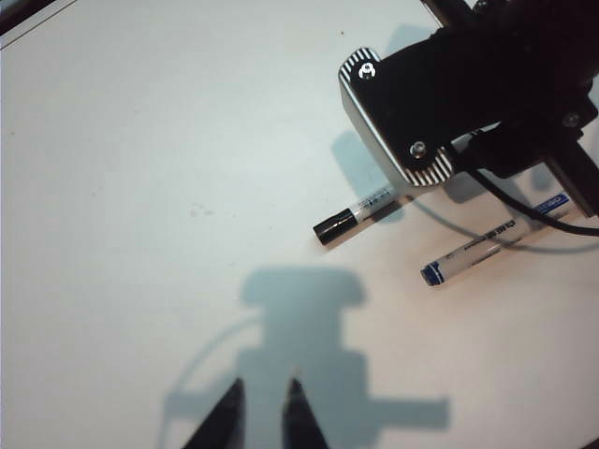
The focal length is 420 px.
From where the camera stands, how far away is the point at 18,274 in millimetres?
371

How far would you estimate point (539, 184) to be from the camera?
312 mm

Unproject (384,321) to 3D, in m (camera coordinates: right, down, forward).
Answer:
(0.056, 0.069, 0.308)

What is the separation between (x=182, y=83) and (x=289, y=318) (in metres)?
0.232

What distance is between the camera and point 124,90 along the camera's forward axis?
0.396 metres

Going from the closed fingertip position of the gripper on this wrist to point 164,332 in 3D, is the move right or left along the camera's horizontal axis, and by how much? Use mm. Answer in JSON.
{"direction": "left", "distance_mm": 104}

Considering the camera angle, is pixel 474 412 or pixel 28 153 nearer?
pixel 474 412

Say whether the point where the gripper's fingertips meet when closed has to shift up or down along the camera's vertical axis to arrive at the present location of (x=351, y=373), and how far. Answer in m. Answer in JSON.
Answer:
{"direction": "down", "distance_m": 0.068}

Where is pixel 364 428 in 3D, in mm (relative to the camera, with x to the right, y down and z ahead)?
(39, 140, 294)

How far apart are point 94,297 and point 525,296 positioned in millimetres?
332

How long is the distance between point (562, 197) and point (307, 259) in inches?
7.26

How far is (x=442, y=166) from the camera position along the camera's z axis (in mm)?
184

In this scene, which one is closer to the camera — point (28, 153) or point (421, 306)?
point (421, 306)

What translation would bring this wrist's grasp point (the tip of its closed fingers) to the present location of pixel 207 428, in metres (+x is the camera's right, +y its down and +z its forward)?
(-0.010, 0.000, -0.015)

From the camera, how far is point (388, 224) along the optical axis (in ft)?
1.064

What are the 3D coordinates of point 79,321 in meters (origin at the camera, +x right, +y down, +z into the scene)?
(-0.187, 0.079, 0.350)

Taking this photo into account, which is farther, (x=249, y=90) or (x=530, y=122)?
(x=249, y=90)

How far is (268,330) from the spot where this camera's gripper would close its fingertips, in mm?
231

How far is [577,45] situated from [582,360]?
20.9 cm

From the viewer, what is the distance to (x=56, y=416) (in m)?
0.335

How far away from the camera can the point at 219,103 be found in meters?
0.375

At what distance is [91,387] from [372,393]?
218mm

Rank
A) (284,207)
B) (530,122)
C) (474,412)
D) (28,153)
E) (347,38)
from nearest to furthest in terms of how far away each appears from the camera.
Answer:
(530,122), (474,412), (284,207), (347,38), (28,153)

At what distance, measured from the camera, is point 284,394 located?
308 millimetres

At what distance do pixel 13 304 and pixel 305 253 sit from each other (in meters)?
0.257

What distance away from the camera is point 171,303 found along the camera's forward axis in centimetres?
34.0

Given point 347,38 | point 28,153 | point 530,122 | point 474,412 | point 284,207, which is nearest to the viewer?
point 530,122
